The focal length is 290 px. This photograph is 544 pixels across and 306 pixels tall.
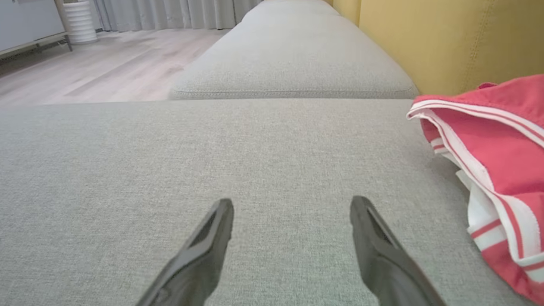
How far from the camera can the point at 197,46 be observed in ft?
9.068

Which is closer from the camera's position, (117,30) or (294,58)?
(294,58)

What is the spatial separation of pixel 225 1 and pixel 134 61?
161.6 centimetres

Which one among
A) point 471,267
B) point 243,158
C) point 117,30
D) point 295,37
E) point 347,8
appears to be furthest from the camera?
point 117,30

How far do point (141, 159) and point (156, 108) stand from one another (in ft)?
0.494

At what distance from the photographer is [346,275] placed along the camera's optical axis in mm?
171

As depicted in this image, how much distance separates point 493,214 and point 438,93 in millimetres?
509

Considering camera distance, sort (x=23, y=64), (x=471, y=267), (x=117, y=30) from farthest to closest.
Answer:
(x=117, y=30), (x=23, y=64), (x=471, y=267)

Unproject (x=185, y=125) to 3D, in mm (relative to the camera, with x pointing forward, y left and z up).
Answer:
(349, 99, 30)

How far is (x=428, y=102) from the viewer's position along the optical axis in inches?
10.15

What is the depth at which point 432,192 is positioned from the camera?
23.2cm

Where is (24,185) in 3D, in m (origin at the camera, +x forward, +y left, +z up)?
(0.259, 0.216, -0.028)

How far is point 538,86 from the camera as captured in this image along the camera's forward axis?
0.226 m

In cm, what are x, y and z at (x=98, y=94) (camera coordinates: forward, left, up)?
(171.6, 96.6, 32.3)

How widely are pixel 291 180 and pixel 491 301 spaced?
0.159 metres

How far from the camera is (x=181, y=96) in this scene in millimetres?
647

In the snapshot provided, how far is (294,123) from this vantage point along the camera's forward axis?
35.0cm

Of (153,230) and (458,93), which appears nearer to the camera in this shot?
(153,230)

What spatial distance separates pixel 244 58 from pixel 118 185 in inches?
21.58

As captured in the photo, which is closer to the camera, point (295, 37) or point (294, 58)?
point (294, 58)

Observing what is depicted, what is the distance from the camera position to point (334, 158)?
0.276 m

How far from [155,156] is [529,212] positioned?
0.294 meters

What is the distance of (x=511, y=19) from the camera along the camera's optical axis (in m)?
0.479
